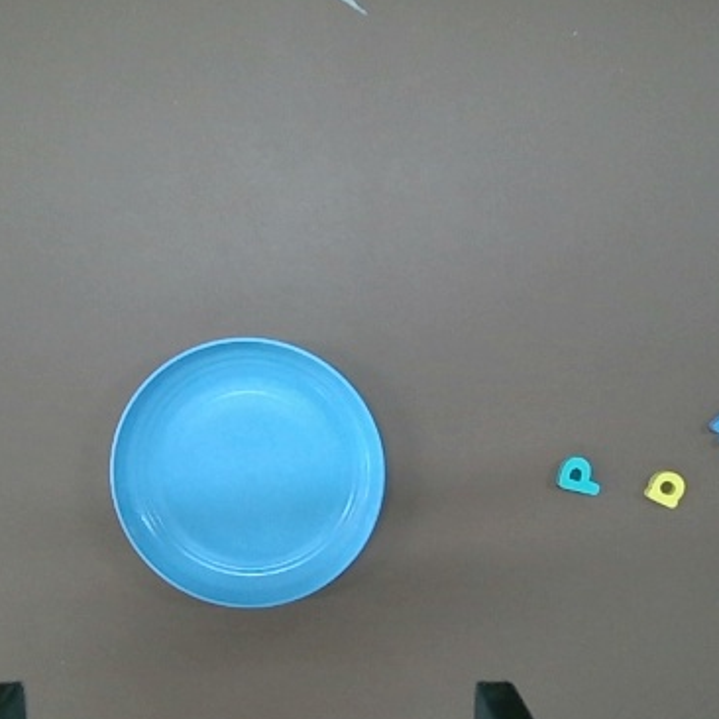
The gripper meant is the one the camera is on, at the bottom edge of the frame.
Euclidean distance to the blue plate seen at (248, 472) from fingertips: 404 mm.
